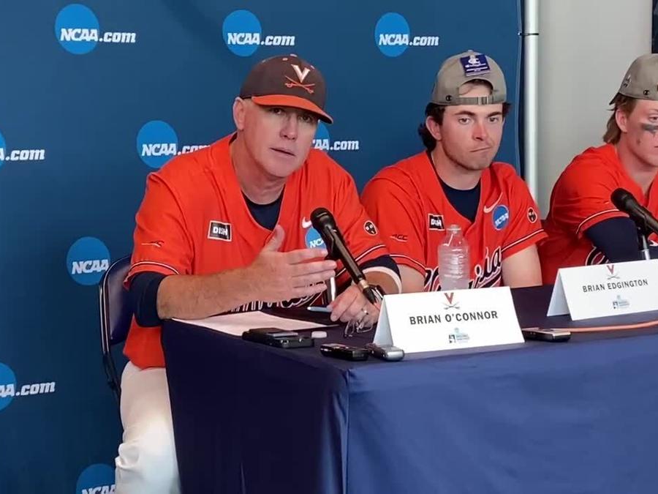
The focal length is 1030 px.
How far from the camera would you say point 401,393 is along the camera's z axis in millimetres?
1456

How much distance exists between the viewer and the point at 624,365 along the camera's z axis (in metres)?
1.65

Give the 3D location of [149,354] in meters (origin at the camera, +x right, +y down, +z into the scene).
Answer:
(-0.39, 0.23, 2.25)

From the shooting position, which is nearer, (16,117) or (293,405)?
(293,405)

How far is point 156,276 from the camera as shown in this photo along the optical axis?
6.79 ft

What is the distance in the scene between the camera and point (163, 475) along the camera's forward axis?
1.99 metres

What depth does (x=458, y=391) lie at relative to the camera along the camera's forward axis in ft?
4.93

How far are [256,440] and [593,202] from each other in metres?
1.48

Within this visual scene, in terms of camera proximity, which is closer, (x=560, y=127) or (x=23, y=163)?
(x=23, y=163)

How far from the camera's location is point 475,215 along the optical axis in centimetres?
280

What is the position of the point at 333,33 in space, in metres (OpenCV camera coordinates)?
(0.02, -0.69, 3.35)

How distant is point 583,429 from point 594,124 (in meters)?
2.24

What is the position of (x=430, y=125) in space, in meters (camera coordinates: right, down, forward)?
(0.27, -0.33, 2.79)

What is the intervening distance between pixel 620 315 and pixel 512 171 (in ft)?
3.45

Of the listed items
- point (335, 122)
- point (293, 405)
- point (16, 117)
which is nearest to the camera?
point (293, 405)

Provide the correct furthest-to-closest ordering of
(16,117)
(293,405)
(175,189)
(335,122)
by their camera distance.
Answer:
(335,122), (16,117), (175,189), (293,405)

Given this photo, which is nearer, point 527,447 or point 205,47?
point 527,447

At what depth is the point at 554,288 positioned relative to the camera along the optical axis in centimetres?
195

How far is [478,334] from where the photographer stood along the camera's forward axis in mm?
1602

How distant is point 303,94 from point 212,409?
76 cm

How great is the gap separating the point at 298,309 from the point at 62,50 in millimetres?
1264

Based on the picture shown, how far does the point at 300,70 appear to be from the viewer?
223cm

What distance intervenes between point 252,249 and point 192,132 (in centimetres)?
93
